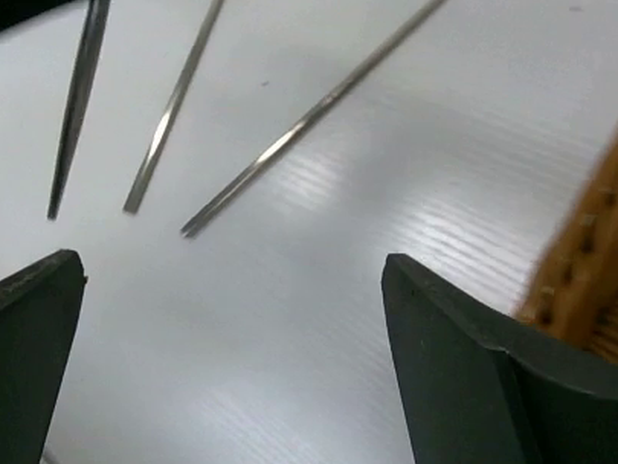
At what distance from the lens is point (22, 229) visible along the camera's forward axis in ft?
1.386

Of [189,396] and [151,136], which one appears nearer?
[189,396]

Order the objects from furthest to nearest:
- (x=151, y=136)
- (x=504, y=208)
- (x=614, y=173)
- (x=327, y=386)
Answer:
(x=151, y=136) → (x=327, y=386) → (x=504, y=208) → (x=614, y=173)

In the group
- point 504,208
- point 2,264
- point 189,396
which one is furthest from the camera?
point 2,264

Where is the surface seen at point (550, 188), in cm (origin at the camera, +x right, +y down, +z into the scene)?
(10.8, -2.0, 28.0)

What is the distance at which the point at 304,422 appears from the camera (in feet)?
1.019

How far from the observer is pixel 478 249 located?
0.289 metres

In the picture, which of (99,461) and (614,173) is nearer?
(614,173)

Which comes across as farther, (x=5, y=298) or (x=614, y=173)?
(x=614, y=173)

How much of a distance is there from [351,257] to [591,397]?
0.249 meters

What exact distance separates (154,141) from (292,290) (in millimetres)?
140

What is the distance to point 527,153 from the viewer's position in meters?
0.287

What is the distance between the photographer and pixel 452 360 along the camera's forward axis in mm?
102

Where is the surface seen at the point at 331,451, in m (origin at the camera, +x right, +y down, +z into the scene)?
(0.010, 0.107, 0.303)

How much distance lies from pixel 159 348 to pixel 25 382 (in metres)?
0.249

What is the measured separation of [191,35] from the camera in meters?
0.386

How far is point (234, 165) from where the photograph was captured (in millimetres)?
354

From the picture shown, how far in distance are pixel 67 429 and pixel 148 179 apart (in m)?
0.166

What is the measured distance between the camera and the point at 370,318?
1.002 ft

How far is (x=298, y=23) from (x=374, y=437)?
23.2cm

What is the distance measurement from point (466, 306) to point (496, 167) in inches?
7.78

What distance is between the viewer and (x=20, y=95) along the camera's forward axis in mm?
451

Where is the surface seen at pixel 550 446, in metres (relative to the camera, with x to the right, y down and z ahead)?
(0.027, 0.024, 0.071)
